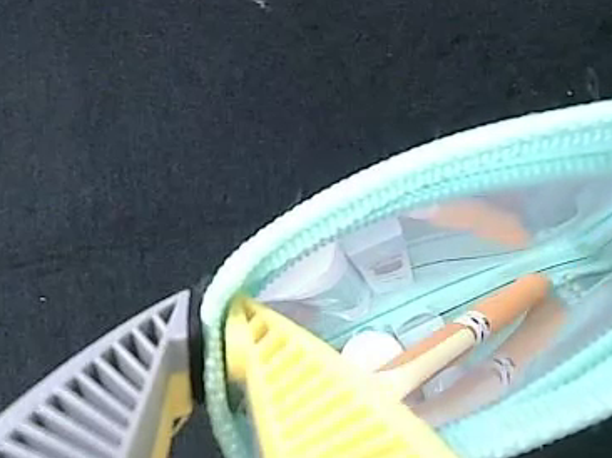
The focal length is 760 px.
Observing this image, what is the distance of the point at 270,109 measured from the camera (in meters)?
0.311

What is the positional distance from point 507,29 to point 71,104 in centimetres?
18.2

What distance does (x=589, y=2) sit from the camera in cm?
31.0

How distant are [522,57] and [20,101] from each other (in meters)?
0.209

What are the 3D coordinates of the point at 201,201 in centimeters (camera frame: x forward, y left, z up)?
(30.7, 4.3, 1.1)

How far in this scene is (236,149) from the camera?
1.015 feet

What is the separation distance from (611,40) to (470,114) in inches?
2.41

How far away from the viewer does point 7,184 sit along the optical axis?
1.025 ft

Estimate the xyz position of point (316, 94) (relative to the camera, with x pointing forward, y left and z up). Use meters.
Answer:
(0.311, -0.004, 0.055)

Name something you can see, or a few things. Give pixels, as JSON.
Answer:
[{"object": "orange-and-white pen", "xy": [460, 335]}]

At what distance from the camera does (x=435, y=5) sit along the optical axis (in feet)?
1.027

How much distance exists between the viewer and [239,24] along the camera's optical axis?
316mm

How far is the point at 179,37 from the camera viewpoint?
0.317 metres

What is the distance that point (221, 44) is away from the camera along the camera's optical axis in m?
0.315
